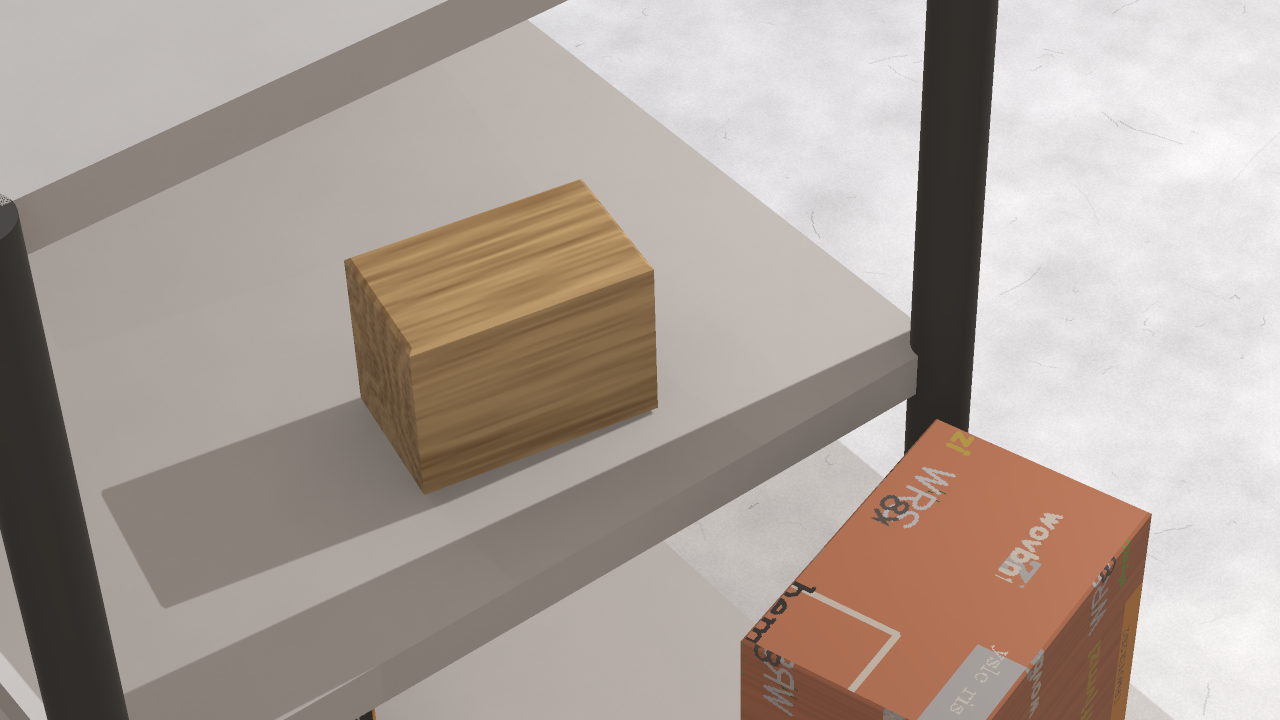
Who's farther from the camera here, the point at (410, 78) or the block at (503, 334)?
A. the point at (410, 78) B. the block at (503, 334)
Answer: A
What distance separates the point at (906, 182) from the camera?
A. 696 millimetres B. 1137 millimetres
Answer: B
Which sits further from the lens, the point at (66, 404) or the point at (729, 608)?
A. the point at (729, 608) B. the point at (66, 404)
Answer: A
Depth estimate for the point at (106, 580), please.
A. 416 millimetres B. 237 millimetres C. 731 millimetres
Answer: C
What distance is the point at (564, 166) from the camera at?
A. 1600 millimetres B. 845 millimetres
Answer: B
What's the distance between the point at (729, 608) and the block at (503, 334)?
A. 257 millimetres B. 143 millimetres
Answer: A
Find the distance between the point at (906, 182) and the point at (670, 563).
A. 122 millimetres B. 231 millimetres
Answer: B
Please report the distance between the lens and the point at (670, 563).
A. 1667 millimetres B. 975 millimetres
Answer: B
